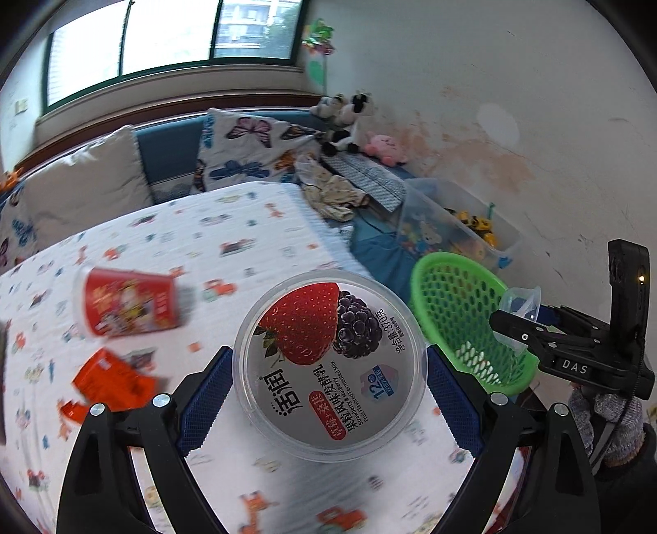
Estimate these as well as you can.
Distance of pixel (x=198, y=366) relative to the red cup at (x=131, y=304)? I need it in inches. Roughly is fine.
Answer: 4 inches
Tell me if the basket at (x=451, y=311) is farther away than the red cup at (x=131, y=304). Answer yes or no.
Answer: Yes
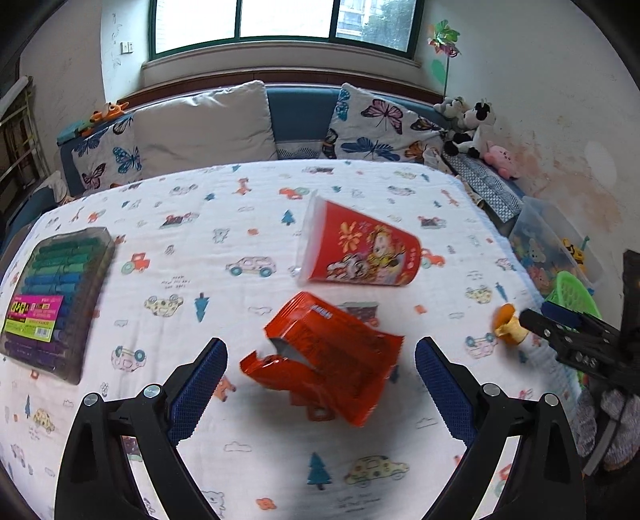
Distance of the red printed cup at (x=360, y=248) relative to the peel at (x=506, y=324)? I need it in inches. Roughly is fine.
Answer: 8 inches
Tell me if the peel at (x=506, y=324) is farther away than the torn red snack wrapper at (x=324, y=362). Answer yes or no.
Answer: Yes
